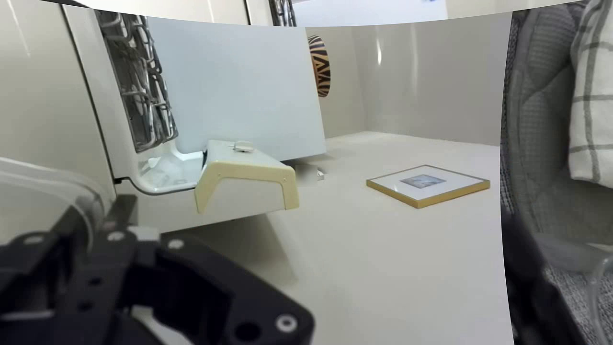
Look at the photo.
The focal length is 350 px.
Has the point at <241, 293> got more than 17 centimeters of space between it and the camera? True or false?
False.
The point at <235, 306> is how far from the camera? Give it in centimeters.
8.7
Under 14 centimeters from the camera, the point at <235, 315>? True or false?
True.
